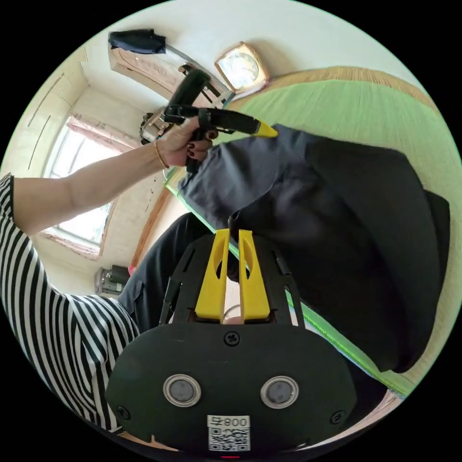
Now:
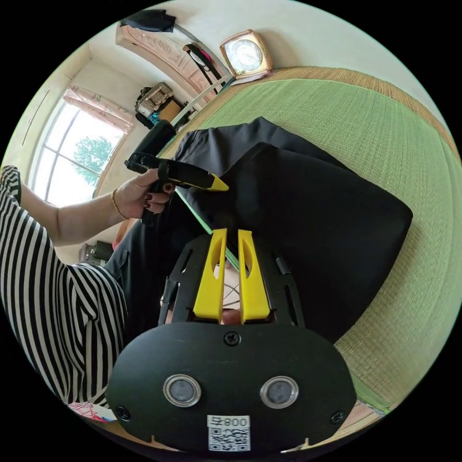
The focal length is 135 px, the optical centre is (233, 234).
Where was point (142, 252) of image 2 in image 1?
[160, 281]
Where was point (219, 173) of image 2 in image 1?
[241, 186]
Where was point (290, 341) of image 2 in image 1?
on the gripper
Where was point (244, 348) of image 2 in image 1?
on the gripper
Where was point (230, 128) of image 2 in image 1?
[244, 140]
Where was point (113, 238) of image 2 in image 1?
[129, 262]
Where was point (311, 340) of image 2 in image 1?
on the gripper
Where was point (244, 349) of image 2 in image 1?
on the gripper
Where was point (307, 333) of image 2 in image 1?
on the gripper
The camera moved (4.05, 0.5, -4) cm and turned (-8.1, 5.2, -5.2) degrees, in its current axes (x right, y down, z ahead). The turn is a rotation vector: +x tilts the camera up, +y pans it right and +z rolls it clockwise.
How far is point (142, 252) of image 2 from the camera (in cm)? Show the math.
Match in image 1: (160, 281)
Lens distortion: too large to triangulate
Depth by eye ≈ 30.8 cm
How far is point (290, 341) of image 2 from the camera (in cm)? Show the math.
Match in image 1: it moves with the camera, so can't triangulate
Depth by eye ≈ 4.2 cm
